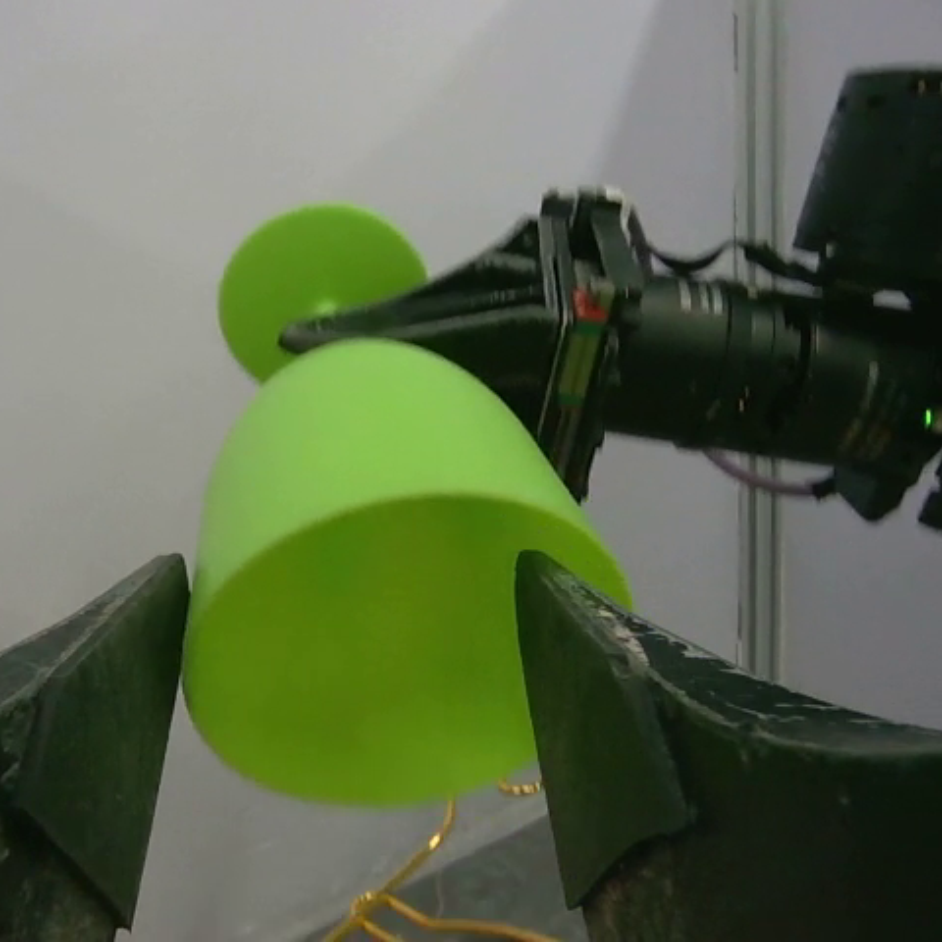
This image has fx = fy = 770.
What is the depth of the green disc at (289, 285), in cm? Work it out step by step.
Real size ≈ 6.6 cm
Endpoints: (221, 328), (390, 224)
Size in pixels = sqrt((390 - 221)^2 + (328 - 224)^2) = 198 px
Distance = focal length * real size / size in pixels = 770 * 6.6 / 198 = 25.7 cm
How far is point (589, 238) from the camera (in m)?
0.262
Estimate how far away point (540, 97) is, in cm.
60.8
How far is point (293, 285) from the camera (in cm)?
25.7
